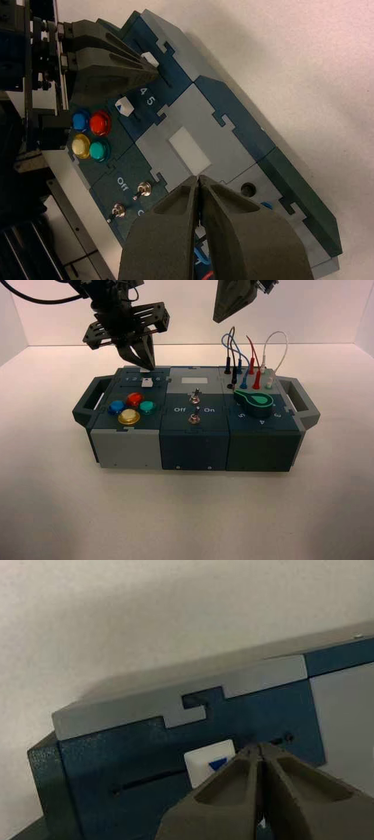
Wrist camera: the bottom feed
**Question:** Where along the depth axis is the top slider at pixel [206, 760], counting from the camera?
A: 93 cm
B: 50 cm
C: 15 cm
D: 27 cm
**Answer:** C: 15 cm

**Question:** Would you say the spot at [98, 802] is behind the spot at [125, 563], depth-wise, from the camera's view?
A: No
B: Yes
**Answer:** A: No

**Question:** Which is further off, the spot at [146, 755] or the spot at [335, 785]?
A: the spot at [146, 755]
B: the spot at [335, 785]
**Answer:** A: the spot at [146, 755]

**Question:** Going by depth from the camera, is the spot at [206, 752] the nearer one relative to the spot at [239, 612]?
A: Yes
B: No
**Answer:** A: Yes

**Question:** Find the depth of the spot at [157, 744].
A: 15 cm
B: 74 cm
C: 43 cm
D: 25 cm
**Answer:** A: 15 cm

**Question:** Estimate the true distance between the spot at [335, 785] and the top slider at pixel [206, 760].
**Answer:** 6 cm

